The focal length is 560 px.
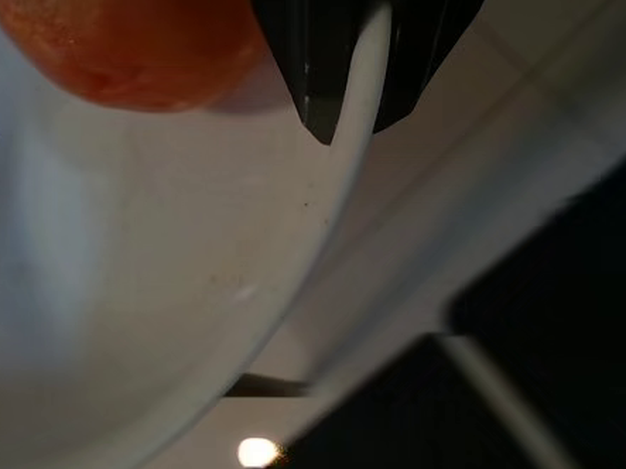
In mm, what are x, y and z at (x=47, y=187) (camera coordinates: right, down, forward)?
(-82, -15, 167)

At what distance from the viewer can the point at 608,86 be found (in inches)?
34.48

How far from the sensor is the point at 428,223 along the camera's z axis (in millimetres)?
924

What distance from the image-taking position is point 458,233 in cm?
90.7

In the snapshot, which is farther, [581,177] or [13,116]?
[581,177]

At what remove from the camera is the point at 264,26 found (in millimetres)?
72

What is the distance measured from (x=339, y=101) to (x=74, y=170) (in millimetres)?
116

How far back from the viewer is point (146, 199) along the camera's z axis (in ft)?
0.47

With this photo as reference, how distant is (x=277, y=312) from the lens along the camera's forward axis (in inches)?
3.28

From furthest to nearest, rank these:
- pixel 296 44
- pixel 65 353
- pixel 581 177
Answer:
pixel 581 177, pixel 65 353, pixel 296 44

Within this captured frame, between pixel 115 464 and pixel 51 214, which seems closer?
pixel 115 464

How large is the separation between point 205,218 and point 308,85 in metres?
0.07

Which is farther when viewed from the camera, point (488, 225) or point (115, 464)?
point (488, 225)

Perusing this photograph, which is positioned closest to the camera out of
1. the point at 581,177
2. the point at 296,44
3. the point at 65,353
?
the point at 296,44

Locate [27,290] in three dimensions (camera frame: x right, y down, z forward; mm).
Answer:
(-78, 15, 149)

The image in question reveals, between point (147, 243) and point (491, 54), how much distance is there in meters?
0.90

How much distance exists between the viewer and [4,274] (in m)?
0.15

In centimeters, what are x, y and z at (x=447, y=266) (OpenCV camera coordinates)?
(21.3, 5.0, 90.7)

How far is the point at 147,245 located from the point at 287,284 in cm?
6.9

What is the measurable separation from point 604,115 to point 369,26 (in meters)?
0.93

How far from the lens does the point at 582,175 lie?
87.0cm

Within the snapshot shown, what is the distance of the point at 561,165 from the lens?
877 millimetres

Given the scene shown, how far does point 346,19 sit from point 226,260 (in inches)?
2.92
